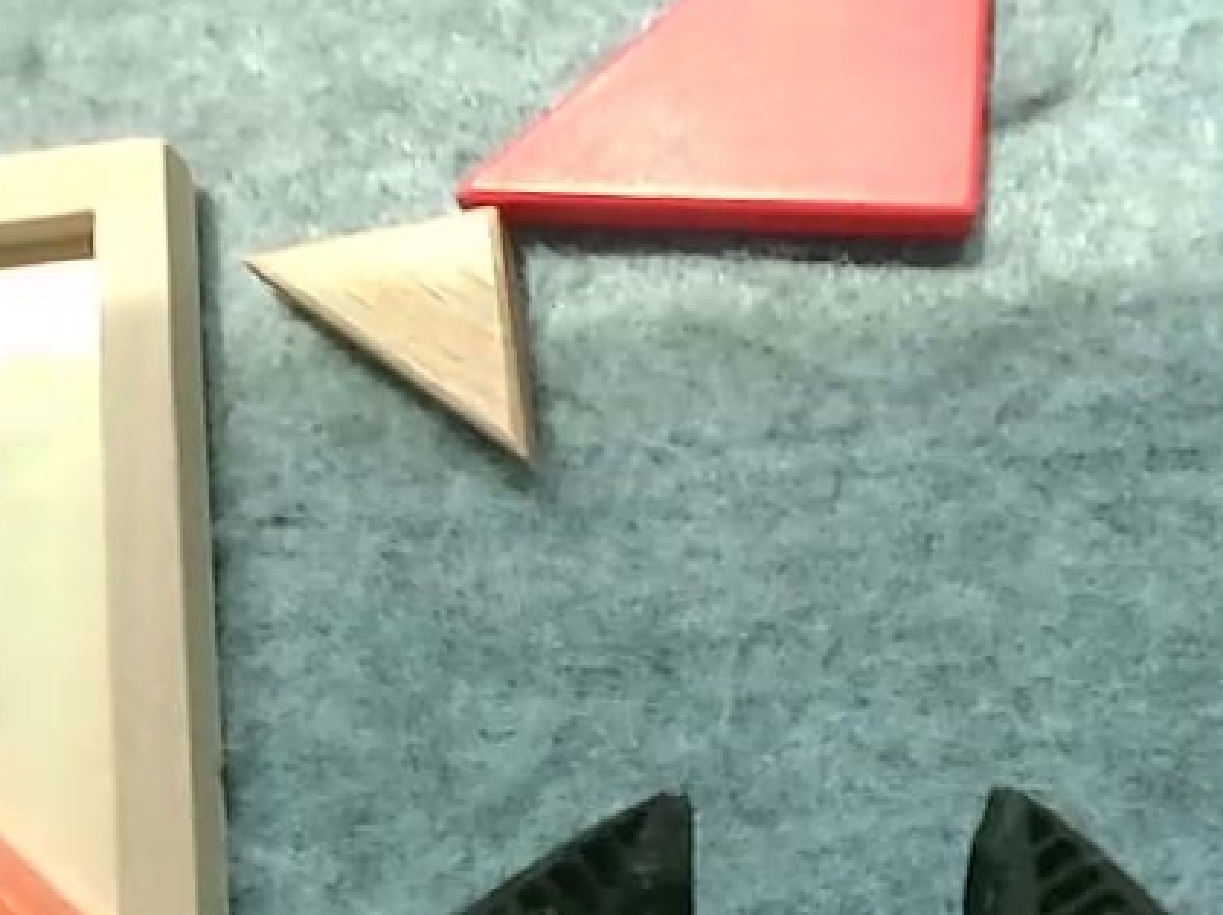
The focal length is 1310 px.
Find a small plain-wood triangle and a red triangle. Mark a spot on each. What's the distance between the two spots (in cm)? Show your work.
Small plain-wood triangle: at (425, 306), depth ≈ 16.8 cm
Red triangle: at (797, 79), depth ≈ 17.1 cm
Offset across the image ≈ 5.6 cm
Depth offset = 17.1 − 16.8 = 0.3 cm
Distance = √(offset across the image² + depth offset²) = √(5.6² + 0.3²) = 5.6 cm
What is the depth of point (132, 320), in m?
0.171
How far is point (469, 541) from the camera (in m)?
0.173
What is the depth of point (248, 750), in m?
0.171
